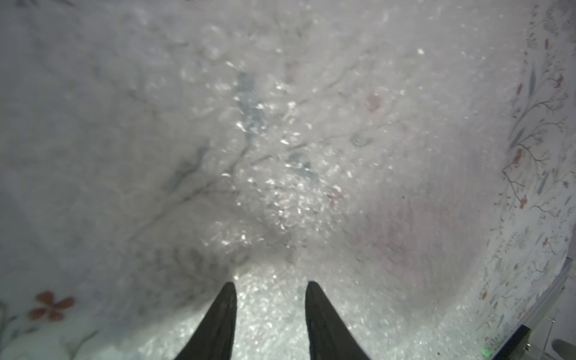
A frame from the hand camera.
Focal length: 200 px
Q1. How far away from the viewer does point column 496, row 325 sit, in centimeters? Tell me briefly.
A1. Seen from the camera, point column 496, row 325 lies at a depth of 26.4 cm.

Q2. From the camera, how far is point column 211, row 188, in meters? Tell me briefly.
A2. The z-distance from the camera to point column 211, row 188 is 0.084 m.

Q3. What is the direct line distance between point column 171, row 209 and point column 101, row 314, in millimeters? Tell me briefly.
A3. Point column 101, row 314 lies at a distance from point column 171, row 209 of about 45 mm.

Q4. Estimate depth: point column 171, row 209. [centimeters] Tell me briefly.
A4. Point column 171, row 209 sits 7.9 cm from the camera.

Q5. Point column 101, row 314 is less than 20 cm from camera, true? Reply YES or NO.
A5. YES

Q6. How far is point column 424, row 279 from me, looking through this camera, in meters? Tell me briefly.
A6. Point column 424, row 279 has a depth from the camera of 0.165 m.

